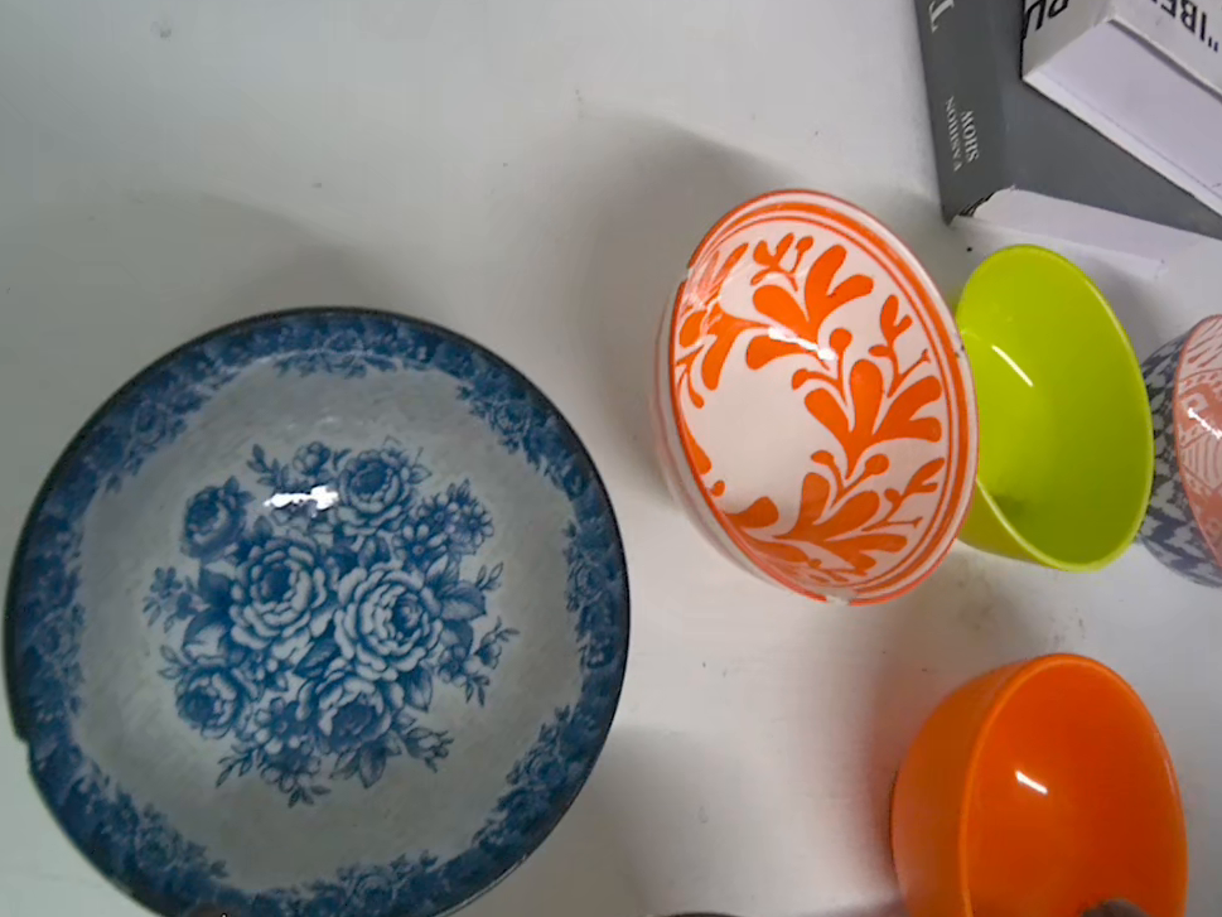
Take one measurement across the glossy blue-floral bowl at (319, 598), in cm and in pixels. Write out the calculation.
Physical size ~ 11.8 cm
Edge pixels: (20, 539), (613, 710)
Size in the image = sqrt((613 - 20)**2 + (710 - 539)**2) = 617 px
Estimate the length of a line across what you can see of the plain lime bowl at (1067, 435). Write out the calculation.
Physical size ~ 11.1 cm
Edge pixels: (1051, 252), (1059, 568)
Size in the image = sqrt((1059 - 1051)**2 + (568 - 252)**2) = 316 px
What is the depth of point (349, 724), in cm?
20.8
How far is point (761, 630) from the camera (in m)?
0.288
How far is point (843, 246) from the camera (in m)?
0.269
